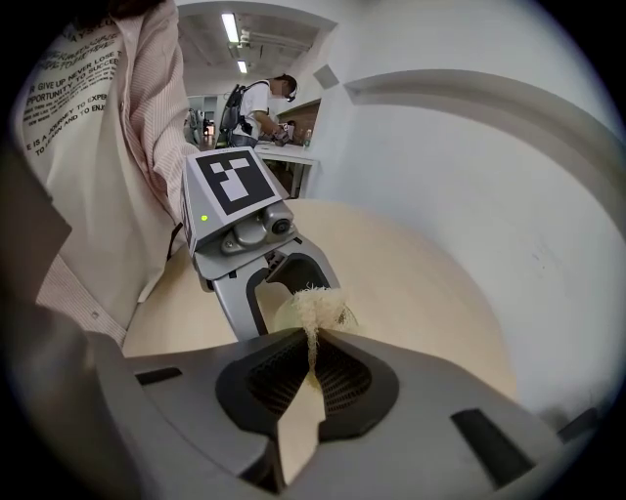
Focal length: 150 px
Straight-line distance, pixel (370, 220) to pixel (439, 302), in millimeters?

~352 millimeters

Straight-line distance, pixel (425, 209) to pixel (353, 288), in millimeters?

~628 millimeters

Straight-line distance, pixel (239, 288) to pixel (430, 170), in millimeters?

~854 millimeters

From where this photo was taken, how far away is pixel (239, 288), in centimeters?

~11.1 centimeters

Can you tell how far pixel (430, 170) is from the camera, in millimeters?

~543 millimeters

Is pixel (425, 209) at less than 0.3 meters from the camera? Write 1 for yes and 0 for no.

0

